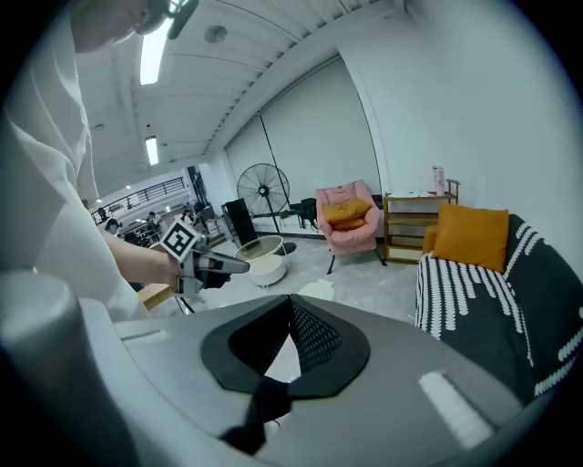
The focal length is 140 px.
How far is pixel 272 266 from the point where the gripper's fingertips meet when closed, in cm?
150.1

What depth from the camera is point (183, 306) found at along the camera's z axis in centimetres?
141.5

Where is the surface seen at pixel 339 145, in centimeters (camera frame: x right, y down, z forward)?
(62.4, -112.9, 163.3)

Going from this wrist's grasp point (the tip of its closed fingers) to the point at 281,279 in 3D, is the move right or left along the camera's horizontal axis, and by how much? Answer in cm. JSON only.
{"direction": "left", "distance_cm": 12.3}

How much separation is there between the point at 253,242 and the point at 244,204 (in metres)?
1.140

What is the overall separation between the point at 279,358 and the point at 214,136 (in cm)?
448.2

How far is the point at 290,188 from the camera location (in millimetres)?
2498

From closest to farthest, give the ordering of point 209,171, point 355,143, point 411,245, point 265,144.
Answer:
point 411,245
point 355,143
point 265,144
point 209,171

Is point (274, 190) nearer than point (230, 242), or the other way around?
point (274, 190)

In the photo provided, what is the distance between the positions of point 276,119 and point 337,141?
1.228 m

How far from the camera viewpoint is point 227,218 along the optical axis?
8.603ft

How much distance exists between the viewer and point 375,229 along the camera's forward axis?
1.145m

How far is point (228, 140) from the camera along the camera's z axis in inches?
117.78

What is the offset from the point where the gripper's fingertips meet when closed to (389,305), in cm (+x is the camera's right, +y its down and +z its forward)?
(76.1, 53.7, 76.0)

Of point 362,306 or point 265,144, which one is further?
point 265,144

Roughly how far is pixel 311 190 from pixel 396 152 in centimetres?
135.6

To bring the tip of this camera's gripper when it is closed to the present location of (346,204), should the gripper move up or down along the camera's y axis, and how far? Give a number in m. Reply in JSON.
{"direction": "up", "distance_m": 0.323}

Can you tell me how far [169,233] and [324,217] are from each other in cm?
131.3

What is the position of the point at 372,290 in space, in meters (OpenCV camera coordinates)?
(0.699, 0.537, 1.059)

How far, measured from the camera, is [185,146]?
8.756 feet

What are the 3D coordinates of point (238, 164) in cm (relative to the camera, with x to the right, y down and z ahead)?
(-141.0, -167.8, 323.5)

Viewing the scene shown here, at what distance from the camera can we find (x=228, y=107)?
2.037 m

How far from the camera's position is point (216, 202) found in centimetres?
457.7

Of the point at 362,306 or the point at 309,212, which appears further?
the point at 309,212

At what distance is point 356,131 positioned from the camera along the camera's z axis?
4.631 ft

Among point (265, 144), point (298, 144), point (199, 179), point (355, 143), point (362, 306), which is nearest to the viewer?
point (362, 306)

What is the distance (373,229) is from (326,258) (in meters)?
0.770
